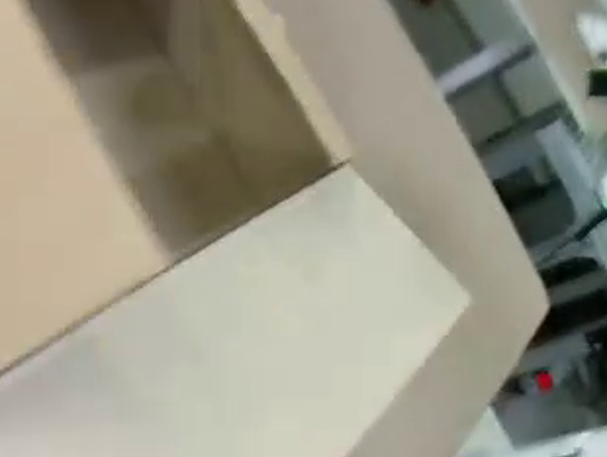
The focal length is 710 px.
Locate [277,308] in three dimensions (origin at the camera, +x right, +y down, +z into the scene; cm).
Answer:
(-1.5, 4.4, 38.9)

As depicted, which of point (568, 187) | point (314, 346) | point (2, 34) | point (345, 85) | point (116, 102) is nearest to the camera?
point (2, 34)

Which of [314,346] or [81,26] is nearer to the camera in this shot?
[314,346]

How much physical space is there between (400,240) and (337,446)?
7.09 inches

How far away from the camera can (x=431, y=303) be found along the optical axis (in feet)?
1.558

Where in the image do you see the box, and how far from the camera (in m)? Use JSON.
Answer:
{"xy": [169, 365], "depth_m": 0.326}

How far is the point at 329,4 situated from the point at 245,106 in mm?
310

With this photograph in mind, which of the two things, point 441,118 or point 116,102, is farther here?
point 441,118

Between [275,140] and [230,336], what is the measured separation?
0.748 ft

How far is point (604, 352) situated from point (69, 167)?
5.739ft

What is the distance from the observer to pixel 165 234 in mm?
488

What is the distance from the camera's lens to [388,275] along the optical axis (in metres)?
0.465

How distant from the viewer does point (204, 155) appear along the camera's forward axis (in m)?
0.545

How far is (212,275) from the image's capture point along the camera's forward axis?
1.211 feet

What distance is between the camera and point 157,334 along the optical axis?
0.330 meters

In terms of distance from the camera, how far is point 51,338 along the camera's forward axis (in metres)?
0.268

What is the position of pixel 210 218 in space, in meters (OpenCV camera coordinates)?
(-0.069, -0.008, 0.523)

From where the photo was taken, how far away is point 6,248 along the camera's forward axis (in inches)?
10.55
